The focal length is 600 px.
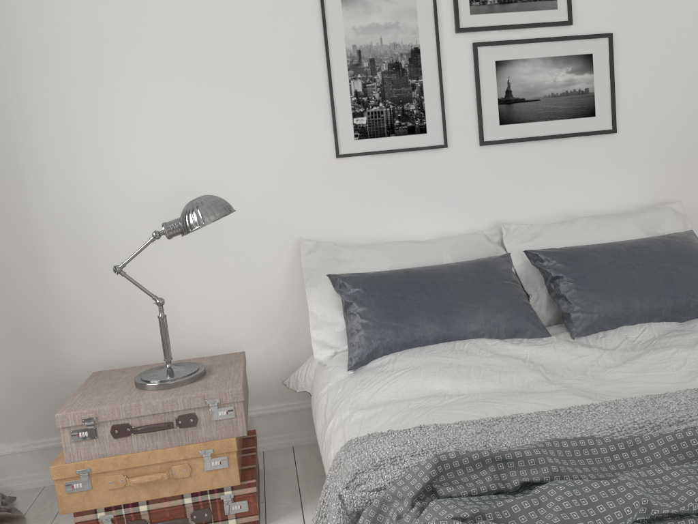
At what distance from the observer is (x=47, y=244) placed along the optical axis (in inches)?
106

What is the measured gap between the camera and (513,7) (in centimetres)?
290

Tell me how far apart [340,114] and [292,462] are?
1.63 meters

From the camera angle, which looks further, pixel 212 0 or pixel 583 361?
pixel 212 0

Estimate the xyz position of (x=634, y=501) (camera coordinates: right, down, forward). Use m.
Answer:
(0.54, 0.45, 1.15)

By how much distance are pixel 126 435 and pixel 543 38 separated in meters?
2.55

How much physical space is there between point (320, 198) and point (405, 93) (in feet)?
2.09

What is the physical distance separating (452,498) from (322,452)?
83cm

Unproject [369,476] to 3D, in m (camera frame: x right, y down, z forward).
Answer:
(0.05, 0.50, 1.42)

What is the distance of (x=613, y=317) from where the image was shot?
94.5 inches

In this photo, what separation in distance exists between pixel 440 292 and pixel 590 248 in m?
0.73

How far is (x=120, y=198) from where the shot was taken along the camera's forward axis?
273 cm

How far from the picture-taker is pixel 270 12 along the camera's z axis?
2.74 metres

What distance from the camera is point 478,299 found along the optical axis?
93.7 inches

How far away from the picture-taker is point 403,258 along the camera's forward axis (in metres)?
2.65

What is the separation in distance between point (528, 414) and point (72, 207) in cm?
212

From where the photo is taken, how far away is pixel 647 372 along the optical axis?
2004 mm

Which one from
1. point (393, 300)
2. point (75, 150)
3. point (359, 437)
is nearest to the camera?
point (359, 437)

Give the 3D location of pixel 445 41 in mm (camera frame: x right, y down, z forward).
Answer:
(459, -1049, 2875)

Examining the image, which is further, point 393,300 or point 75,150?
point 75,150

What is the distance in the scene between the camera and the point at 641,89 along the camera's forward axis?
305 cm

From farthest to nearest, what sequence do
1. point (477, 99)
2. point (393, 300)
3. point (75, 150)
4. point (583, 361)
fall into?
point (477, 99), point (75, 150), point (393, 300), point (583, 361)
